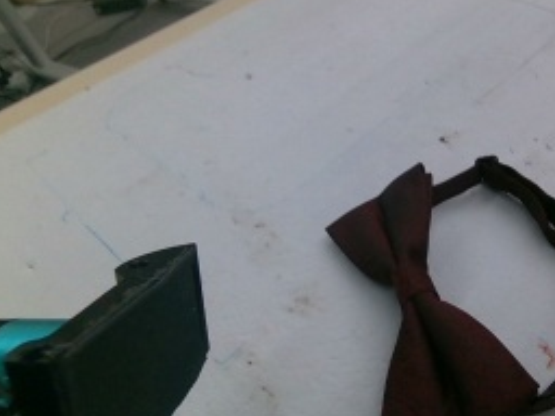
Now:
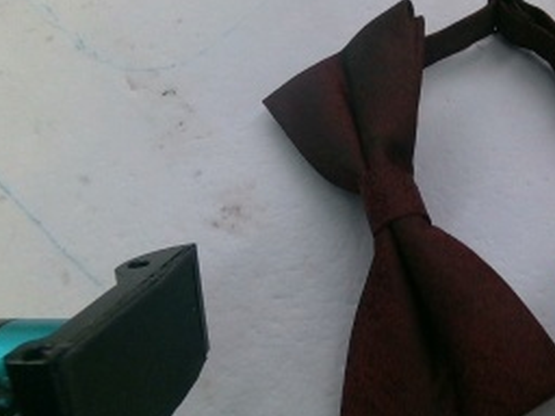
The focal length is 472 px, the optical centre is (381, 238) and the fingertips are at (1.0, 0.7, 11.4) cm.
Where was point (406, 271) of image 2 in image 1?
[424, 327]
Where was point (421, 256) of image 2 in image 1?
[433, 316]
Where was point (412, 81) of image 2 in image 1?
[426, 211]
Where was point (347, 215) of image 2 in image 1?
[384, 302]
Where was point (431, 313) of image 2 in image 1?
[441, 354]
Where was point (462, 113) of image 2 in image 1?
[462, 235]
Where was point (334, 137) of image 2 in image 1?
[374, 247]
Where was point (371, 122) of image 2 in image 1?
[399, 237]
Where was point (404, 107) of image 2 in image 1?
[420, 226]
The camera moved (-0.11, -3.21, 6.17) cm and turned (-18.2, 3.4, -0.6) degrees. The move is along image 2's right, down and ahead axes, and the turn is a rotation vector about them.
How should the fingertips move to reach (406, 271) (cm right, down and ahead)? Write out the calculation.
In image 1: (424, 327)
Lens distortion: small
With the camera's turn undone = (424, 327) rotated by (18.2, -3.4, 0.6) degrees = (395, 176)
Shift in y = 176 - 271 = -95 px
Pixels from centre = 176 - 238 = -62 px
Depth = (focal length · move down - pixels from centre · move ahead) / shift = (472 · (-3.21) - (-62) · 6.17) / (-95) = (-1515.12 - (-382.54)) / (-95) = -1132.58 / (-95) = 11.9 cm
Right of the camera = (x - centre x) · depth / focal length = (406 - 381) · 11.9 / 472 = 0.6 cm
Down from the camera = (y - centre y) · depth / focal length = (271 - 238) · 11.9 / 472 = 0.8 cm
From the fingertips = (right, down, depth) - fingertips = (0.6, 0.8, 11.9) - (1.0, 0.7, 11.4) = (-0.4, 0.1, 0.5) cm
If I closed now, would that point be between the fingertips? maybe
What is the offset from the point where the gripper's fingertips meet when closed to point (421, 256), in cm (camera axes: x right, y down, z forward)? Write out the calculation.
In image 1: (433, 316)
Lens distortion: small
With the camera's turn undone = (433, 316) rotated by (18.2, -3.4, 0.6) degrees = (404, 165)
Shift in y = 165 - 256 = -91 px
Pixels from centre = 165 - 238 = -73 px
Depth = (focal length · move down - pixels from centre · move ahead) / shift = (472 · (-3.21) - (-73) · 6.17) / (-91) = (-1515.12 - (-450.41)) / (-91) = -1064.71 / (-91) = 11.7 cm
Right of the camera = (x - centre x) · depth / focal length = (421 - 381) · 11.7 / 472 = 1.0 cm
Down from the camera = (y - centre y) · depth / focal length = (256 - 238) · 11.7 / 472 = 0.4 cm
From the fingertips = (right, down, depth) - fingertips = (1.0, 0.4, 11.7) - (1.0, 0.7, 11.4) = (0.0, -0.3, 0.3) cm
If I closed now, would that point be between the fingertips? maybe
